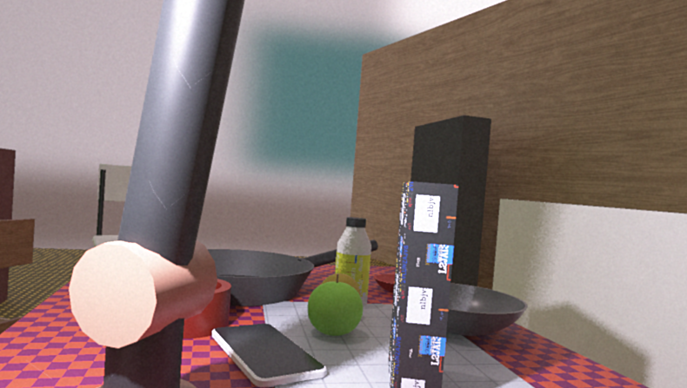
For the bottle at (x=355, y=254) and the box at (x=422, y=292), which is farther from the camera?
the bottle

Hey, which is nearer the camera, the phone at (x=268, y=355) or point (x=109, y=239)?
the phone at (x=268, y=355)

I'd like to know the distance between the box at (x=422, y=292) and the bottle at (x=355, y=254).
30.5 cm

Length of the straight line joining point (x=191, y=312) and the phone at (x=268, y=355)?
16.8 cm

Determine the distance from point (x=109, y=239) to point (x=434, y=229).
242.0 cm

Which is the closer of the two, point (x=164, y=177) or point (x=208, y=378)?
point (x=164, y=177)

So how far away from us is point (x=434, y=229) in this picture?
36.9 cm

Determine whether point (x=191, y=312) is located at a distance greater than 54 cm from the camera. Answer yes or no.
no

